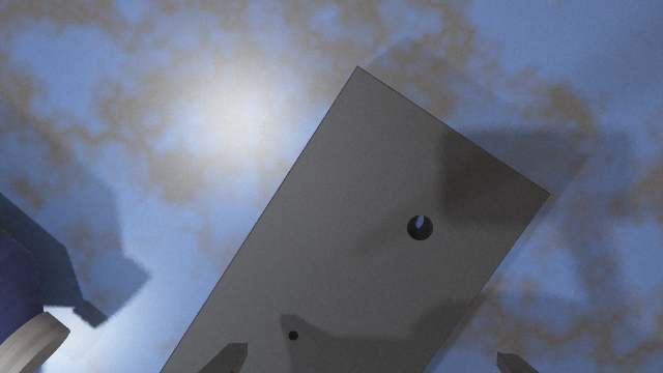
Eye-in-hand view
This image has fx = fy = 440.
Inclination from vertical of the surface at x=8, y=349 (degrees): 68
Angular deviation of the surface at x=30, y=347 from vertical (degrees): 47
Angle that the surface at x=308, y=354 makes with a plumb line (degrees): 90
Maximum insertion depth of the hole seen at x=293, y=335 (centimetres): 0.4
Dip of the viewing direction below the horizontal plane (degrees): 84
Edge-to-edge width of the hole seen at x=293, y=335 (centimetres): 0.4
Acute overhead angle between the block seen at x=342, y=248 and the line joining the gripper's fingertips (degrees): 58
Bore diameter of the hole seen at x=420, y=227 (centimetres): 1.1
